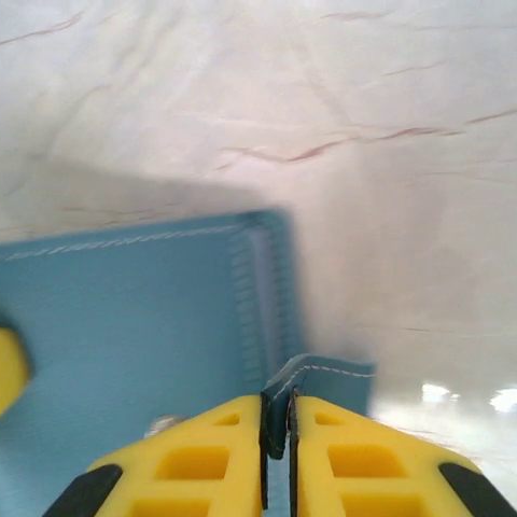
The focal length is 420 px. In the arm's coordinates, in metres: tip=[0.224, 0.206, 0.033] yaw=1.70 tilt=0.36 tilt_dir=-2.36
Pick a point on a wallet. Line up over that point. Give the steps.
Wallet: at (141, 323)
Where the gripper would land: (288, 395)
Offset right in the image ≈ -0.039 m
Offset up in the image ≈ 0.016 m
Image right, in the arm's axes = (cos(yaw), sin(yaw)) = (cos(1.70), sin(1.70)) = (-0.129, 0.992)
Image up, in the arm's axes = (-sin(yaw), cos(yaw)) = (-0.992, -0.129)
Move = offset right · image right + offset up · image up = -0.039 · (-0.129, 0.992) + 0.016 · (-0.992, -0.129) = (-0.011, -0.041) m
Target = tip + move = (0.224, 0.206) + (-0.011, -0.041) = (0.213, 0.165) m
Distance to move = √((-0.011)² + (-0.041)²) = 0.042 m
Already lined up (within 0.02 m)? 0.042 ≥ 0.02, so no
